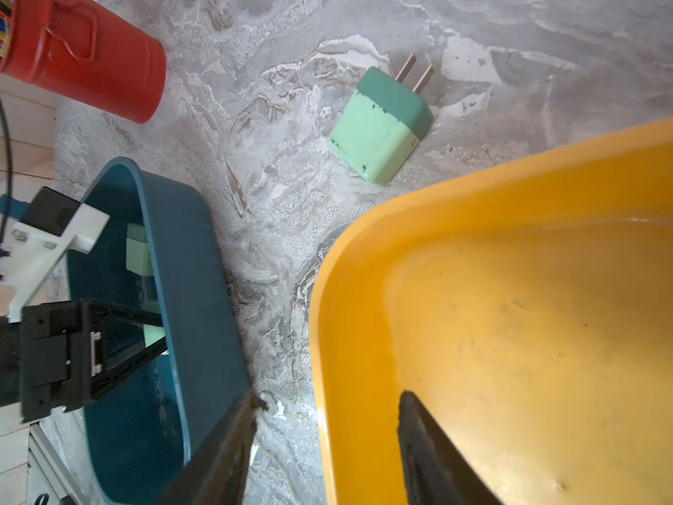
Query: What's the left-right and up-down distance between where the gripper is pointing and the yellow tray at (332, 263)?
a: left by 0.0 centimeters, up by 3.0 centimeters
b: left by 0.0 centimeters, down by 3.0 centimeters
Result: a: left by 0.0 centimeters, up by 3.0 centimeters
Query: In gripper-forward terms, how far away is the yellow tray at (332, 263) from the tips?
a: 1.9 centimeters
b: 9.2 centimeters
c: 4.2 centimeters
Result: c: 4.2 centimeters
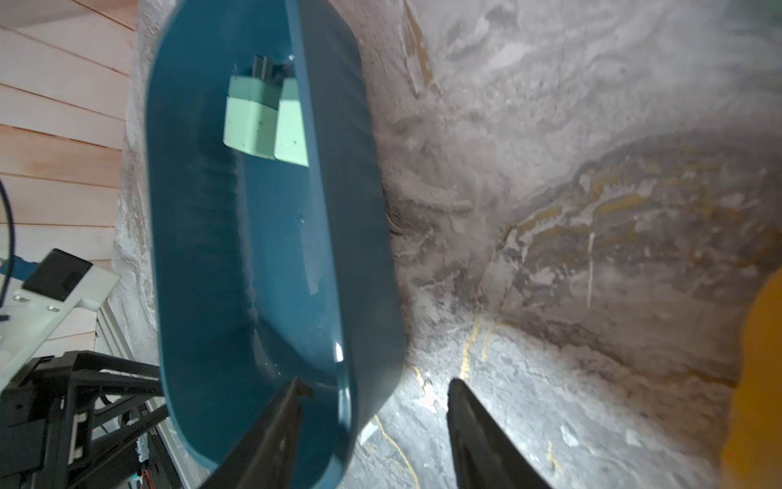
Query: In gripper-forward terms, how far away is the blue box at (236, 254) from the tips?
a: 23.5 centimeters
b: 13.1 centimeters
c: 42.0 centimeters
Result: b: 13.1 centimeters
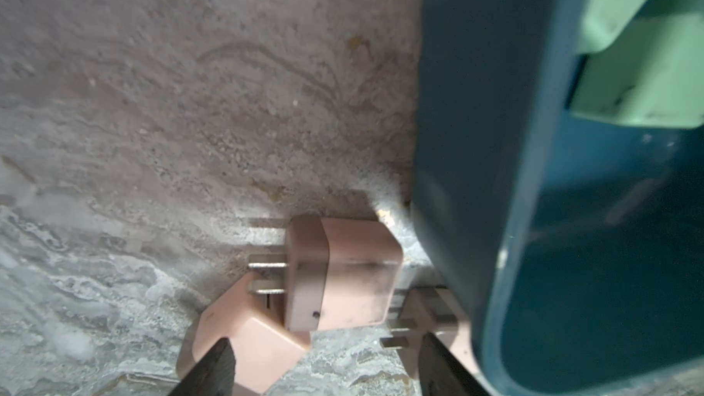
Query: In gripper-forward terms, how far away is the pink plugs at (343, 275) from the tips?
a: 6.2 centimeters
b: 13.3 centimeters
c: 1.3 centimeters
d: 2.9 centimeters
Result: c: 1.3 centimeters
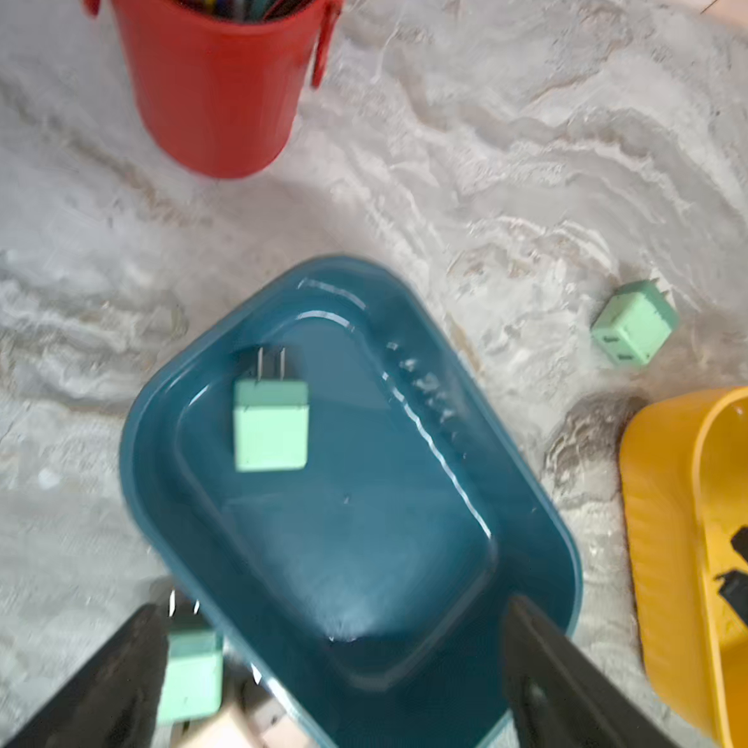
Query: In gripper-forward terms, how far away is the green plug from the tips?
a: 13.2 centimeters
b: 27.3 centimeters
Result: a: 13.2 centimeters
